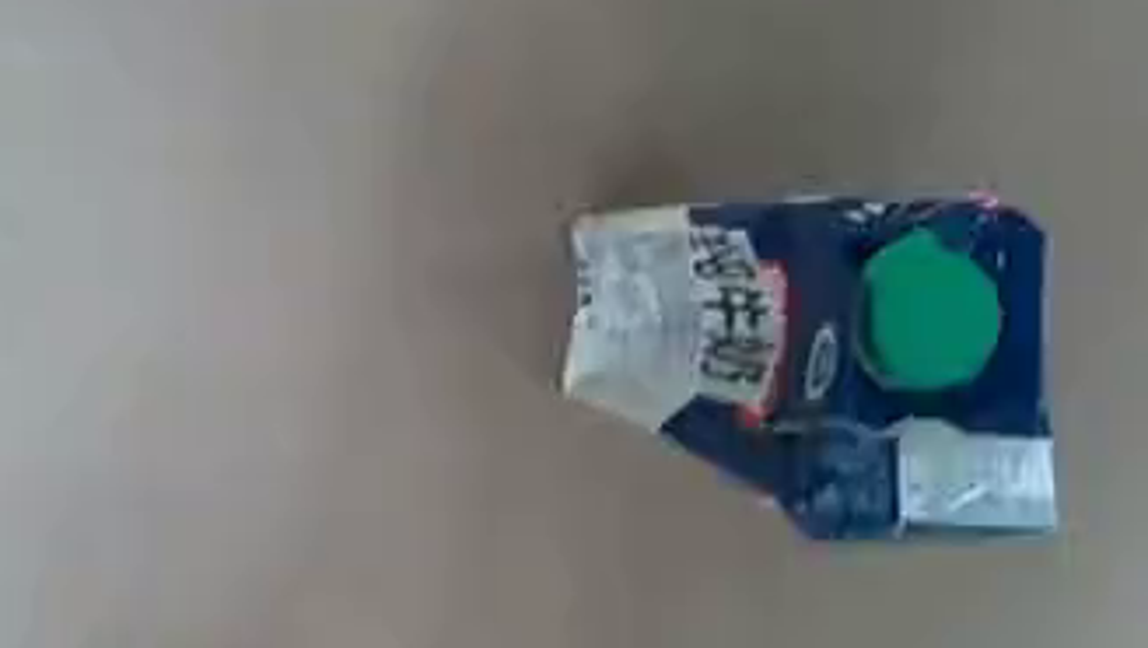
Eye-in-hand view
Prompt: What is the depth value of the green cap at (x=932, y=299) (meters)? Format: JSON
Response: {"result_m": 0.309}

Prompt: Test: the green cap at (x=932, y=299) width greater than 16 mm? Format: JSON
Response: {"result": true}

